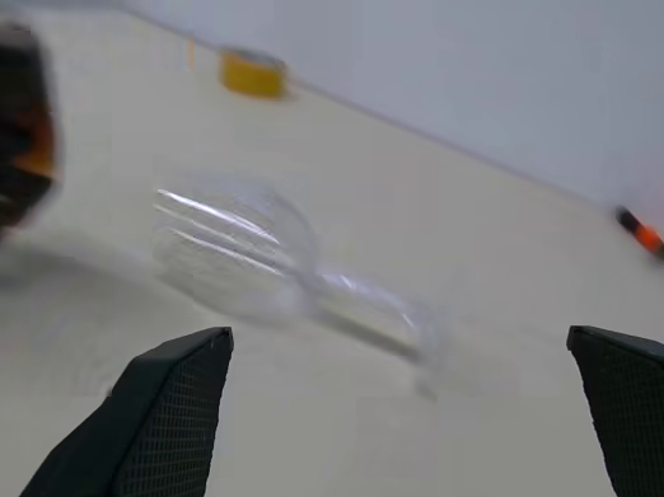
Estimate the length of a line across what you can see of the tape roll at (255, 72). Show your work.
Real size ≈ 8.6 cm
Edge pixels: (220, 68), (285, 77)
Apparent size = √((285 − 220)² + (77 − 68)²) = 66 px
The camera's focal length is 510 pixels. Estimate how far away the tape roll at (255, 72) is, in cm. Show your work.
Distance from the camera = focal length × real size / apparent size = 510 × 8.6 / 66 = 66.5 cm
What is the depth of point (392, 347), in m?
0.322
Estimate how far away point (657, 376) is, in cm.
7.5
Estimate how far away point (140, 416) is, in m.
0.065
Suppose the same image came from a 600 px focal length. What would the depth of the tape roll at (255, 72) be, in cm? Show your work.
Distance from the camera = focal length × real size / apparent size = 600 × 8.6 / 66 = 78.2 cm
